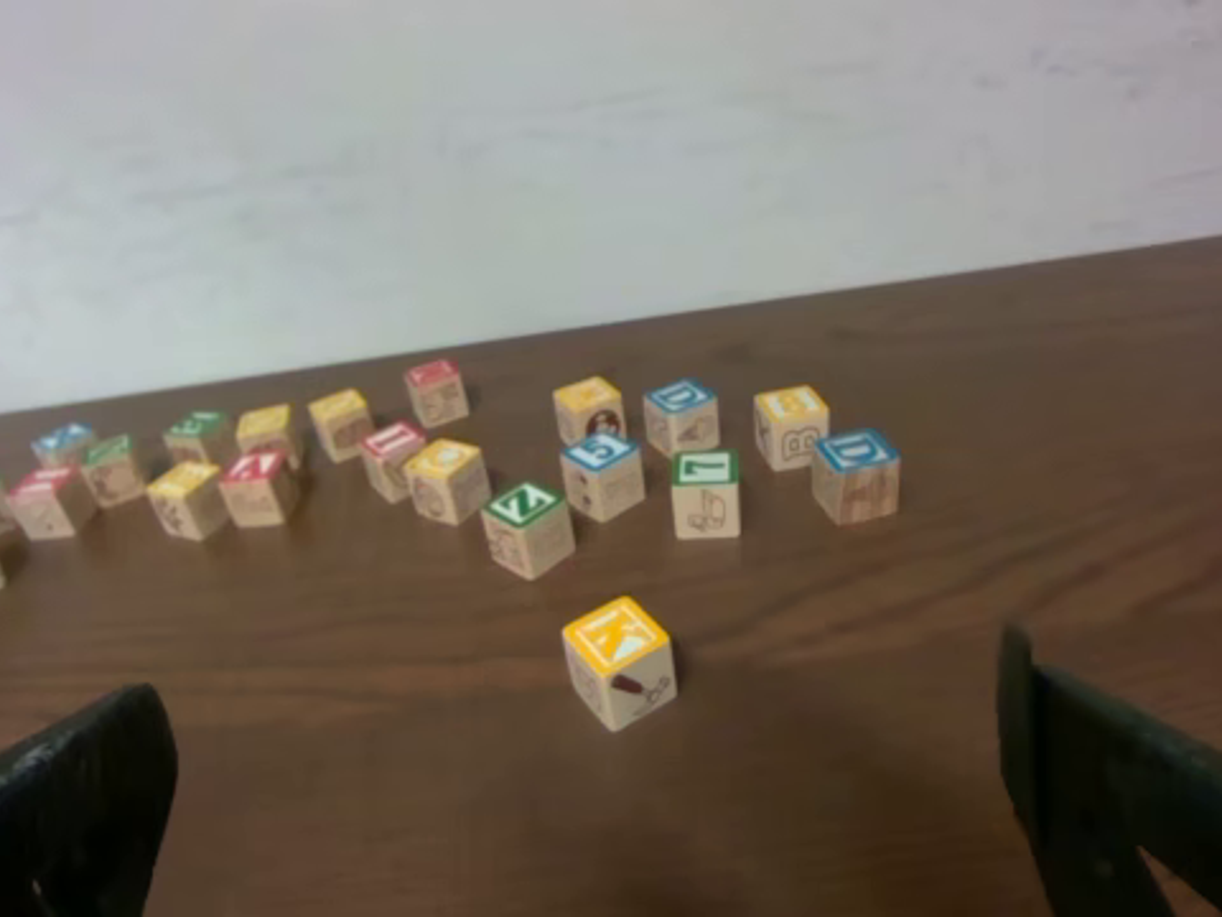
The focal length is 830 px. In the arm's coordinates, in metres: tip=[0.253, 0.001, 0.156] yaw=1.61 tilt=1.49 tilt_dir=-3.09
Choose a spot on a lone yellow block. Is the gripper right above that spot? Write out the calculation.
Lone yellow block: at (619, 661)
Going straight down, the gripper lands: below the picture
Gap right in the picture ≈ -0.006 m
Gap up in the picture ≈ 0.152 m
Picture right, in the arm's axes = (cos(yaw), sin(yaw)) = (cos(1.61), sin(1.61)) = (-0.039, 0.999)
Picture up, in the arm's axes = (-sin(yaw), cos(yaw)) = (-0.999, -0.039)
Move = gap right * picture right + gap up * picture up = -0.006 * (-0.039, 0.999) + 0.152 * (-0.999, -0.039) = (-0.152, -0.012) m
Goal = tip + move = (0.253, 0.001) + (-0.152, -0.012) = (0.101, -0.011) m
Length of the move = sqrt((-0.152)^2 + (-0.012)^2) = 0.152 m
Lined up (within 0.02 m)? 0.152 >= 0.02, so no
